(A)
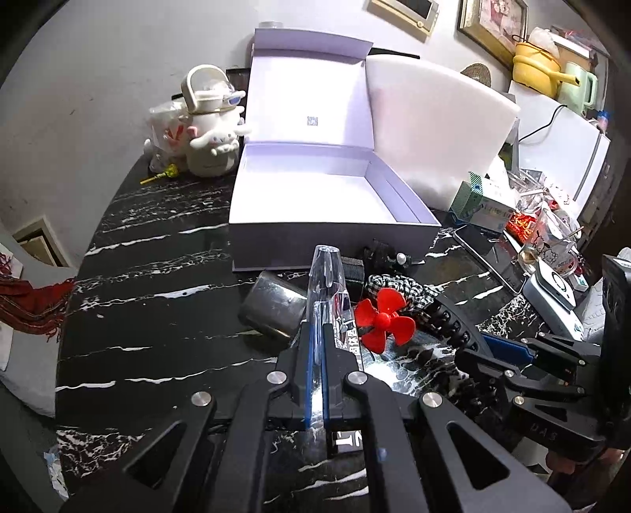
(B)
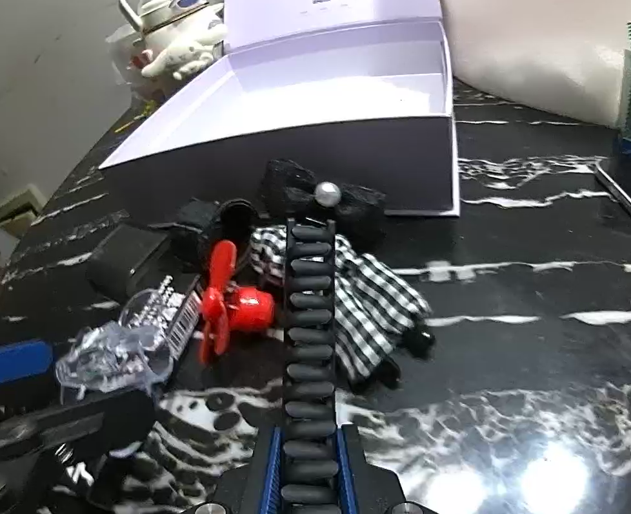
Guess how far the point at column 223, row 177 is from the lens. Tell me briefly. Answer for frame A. About 0.373 meters.
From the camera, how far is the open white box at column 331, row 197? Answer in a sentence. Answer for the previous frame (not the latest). It's about 0.354 meters away.
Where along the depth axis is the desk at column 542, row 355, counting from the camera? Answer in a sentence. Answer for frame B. It's 0.136 meters away.
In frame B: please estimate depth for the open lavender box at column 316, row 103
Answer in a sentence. It's 0.346 meters away.
